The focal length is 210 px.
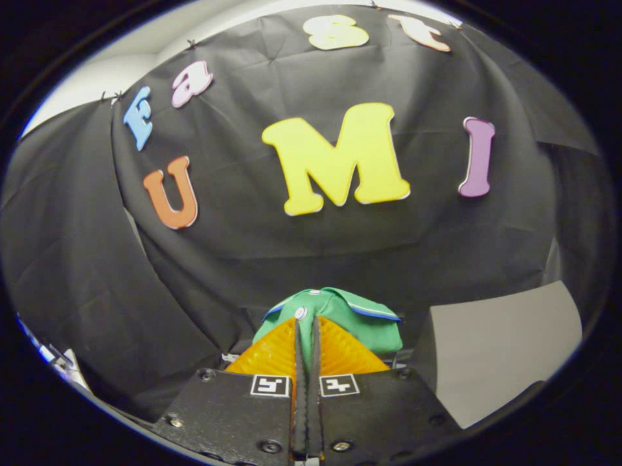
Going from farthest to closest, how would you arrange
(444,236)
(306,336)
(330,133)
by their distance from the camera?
1. (444,236)
2. (330,133)
3. (306,336)

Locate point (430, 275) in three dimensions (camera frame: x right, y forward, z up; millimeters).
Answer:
(419, 631, -169)

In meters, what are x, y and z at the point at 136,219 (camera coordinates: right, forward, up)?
(-0.840, 0.736, 0.081)

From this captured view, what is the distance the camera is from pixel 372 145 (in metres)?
0.472

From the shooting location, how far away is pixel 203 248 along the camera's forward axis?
0.755 meters

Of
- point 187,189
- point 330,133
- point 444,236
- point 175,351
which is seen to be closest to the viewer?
point 330,133

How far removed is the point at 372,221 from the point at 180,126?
2.546 feet

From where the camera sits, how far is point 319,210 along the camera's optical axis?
1.922 feet

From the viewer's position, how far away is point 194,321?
0.919m

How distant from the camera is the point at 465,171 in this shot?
0.450 meters

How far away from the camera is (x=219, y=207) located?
661 mm

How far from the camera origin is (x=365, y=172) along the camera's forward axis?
0.508 meters

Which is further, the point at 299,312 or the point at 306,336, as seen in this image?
the point at 299,312

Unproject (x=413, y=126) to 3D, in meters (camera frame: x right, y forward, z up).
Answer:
(0.268, 0.427, 0.320)

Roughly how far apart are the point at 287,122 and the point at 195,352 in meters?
1.381

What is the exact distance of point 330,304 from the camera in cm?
14.2

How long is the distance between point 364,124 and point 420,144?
0.161 meters

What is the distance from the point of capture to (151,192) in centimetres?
68.1

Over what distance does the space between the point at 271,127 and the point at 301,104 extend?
112mm

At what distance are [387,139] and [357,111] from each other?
11.3 centimetres

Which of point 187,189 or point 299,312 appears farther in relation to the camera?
point 187,189

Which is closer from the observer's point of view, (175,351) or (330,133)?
(330,133)

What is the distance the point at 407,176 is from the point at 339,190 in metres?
0.193
